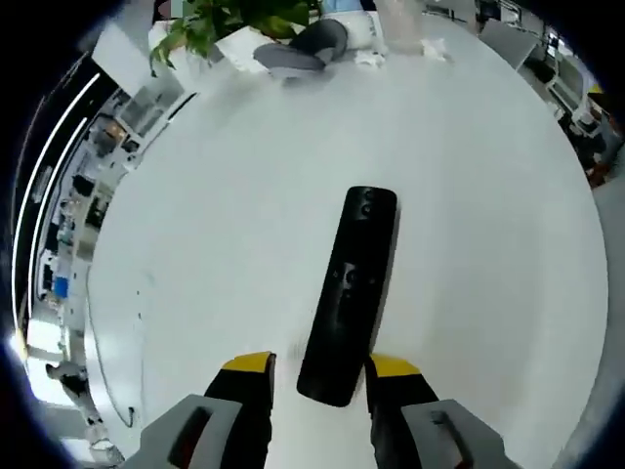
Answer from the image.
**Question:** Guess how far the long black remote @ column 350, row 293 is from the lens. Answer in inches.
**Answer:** 4.8 in

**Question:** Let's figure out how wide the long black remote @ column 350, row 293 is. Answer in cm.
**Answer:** 4.0 cm

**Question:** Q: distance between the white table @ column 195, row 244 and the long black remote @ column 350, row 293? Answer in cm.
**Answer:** 17.0 cm

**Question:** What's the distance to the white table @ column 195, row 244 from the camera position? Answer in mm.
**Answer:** 190 mm

